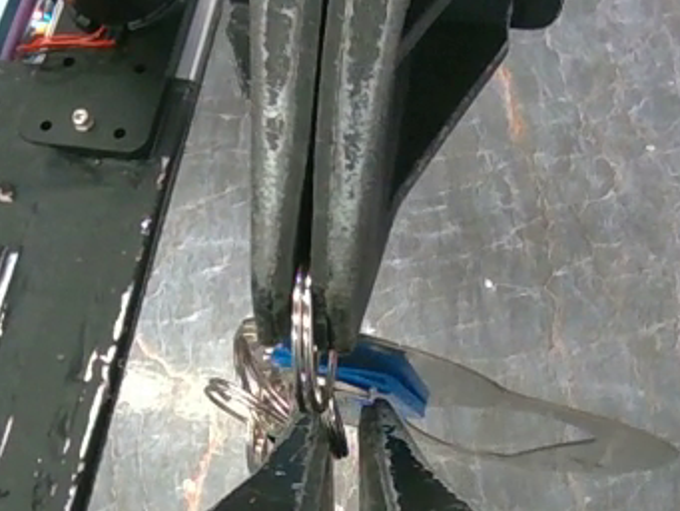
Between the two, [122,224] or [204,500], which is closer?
[204,500]

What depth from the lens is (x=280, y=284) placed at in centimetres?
10.7

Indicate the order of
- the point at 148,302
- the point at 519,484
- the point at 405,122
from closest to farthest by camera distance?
the point at 405,122 < the point at 519,484 < the point at 148,302

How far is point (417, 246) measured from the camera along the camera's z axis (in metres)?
0.408

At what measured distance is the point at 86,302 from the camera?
412 mm

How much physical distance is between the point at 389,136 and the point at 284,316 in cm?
3.0

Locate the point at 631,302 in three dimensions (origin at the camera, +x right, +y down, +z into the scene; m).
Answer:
(0.132, 0.021, 0.386)

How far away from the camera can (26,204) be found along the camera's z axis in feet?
1.430

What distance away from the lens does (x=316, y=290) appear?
0.108 metres

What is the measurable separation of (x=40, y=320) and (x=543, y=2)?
31.5 centimetres

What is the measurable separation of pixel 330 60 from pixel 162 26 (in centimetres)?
38.4

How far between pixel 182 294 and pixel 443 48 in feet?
0.915

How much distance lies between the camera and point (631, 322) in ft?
1.253

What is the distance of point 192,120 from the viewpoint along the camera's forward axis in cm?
45.4

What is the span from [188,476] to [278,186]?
291 millimetres

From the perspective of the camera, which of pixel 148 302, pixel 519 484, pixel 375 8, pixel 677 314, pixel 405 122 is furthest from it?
pixel 148 302

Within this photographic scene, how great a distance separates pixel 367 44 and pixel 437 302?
11.68 inches

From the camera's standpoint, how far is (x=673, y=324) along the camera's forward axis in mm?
380

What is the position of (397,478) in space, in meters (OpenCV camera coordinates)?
(0.007, 0.027, 0.105)

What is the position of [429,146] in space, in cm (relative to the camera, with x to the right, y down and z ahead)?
(1.5, -1.8, 14.4)

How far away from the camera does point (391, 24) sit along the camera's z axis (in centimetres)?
10.8

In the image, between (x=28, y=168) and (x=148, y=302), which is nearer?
(x=148, y=302)

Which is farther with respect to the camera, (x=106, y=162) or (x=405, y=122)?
(x=106, y=162)
